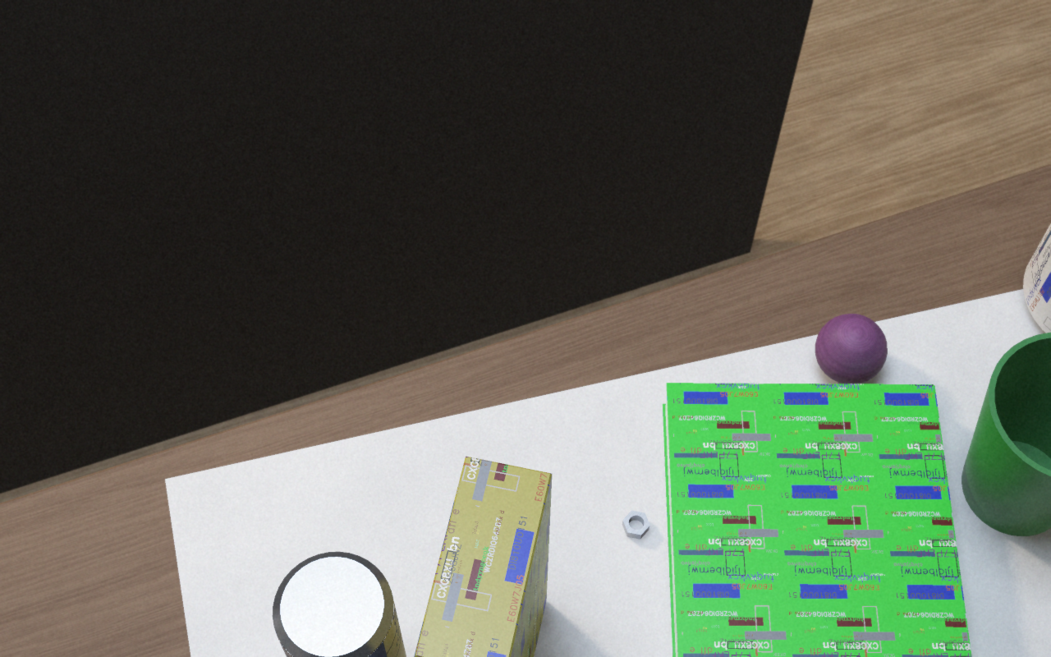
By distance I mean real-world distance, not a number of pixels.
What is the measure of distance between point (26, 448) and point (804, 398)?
0.934 m

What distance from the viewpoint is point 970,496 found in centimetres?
82.3

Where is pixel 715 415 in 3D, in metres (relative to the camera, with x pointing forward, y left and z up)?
(0.829, -0.103, -0.047)

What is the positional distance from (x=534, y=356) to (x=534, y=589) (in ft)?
0.712

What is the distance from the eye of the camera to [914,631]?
77.1 centimetres

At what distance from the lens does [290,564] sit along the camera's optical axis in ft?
2.677

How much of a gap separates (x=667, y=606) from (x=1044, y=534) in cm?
20.9

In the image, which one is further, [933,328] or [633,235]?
[633,235]

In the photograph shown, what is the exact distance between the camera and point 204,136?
3.932ft

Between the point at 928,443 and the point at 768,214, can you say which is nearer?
the point at 928,443

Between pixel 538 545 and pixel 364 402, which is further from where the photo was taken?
pixel 364 402

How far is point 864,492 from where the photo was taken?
31.79 inches

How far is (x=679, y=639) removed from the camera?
769 mm

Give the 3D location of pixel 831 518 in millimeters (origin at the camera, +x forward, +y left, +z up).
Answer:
(800, -160, -99)

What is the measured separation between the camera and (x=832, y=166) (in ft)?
5.776

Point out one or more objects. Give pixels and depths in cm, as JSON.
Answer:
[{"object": "ball", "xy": [851, 349], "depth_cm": 83.7}]

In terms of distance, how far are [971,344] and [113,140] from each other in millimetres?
654

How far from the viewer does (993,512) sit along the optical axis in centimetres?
80.9
